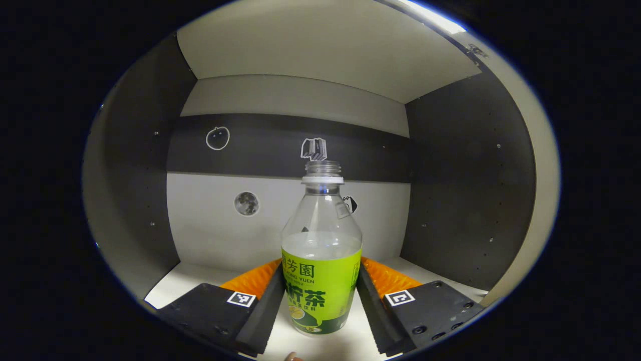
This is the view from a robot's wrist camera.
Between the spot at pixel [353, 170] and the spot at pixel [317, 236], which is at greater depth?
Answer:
The spot at pixel [353, 170]
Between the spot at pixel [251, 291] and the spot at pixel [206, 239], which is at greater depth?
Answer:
The spot at pixel [206, 239]
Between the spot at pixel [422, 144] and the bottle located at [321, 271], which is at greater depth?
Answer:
The spot at pixel [422, 144]
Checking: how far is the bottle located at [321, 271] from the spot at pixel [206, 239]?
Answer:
Roughly 24.7 cm
